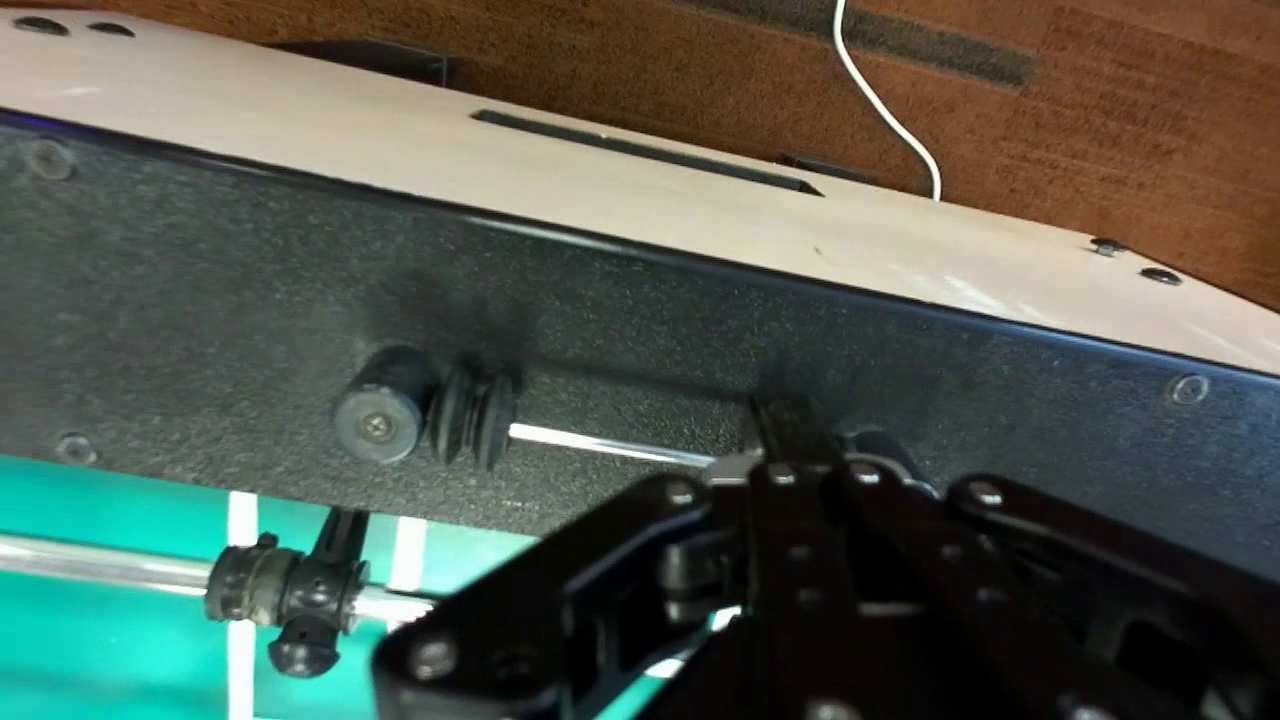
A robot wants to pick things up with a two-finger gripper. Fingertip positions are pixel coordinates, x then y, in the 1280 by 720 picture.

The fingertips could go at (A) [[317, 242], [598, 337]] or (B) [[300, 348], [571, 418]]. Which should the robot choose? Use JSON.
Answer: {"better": "B", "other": "misses"}

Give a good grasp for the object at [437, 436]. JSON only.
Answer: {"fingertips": [[315, 334], [549, 449]]}

